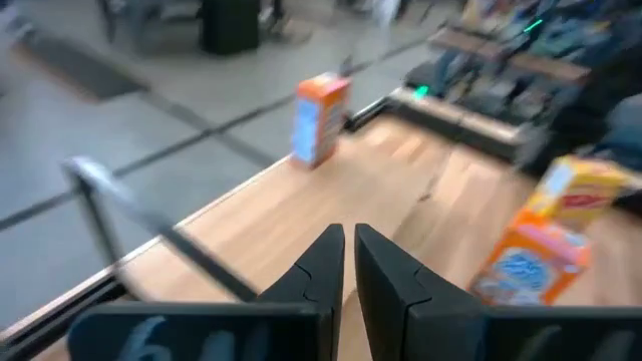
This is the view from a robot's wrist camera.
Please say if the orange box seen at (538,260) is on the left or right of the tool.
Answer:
right
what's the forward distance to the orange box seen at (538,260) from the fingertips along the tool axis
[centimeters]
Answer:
18.6
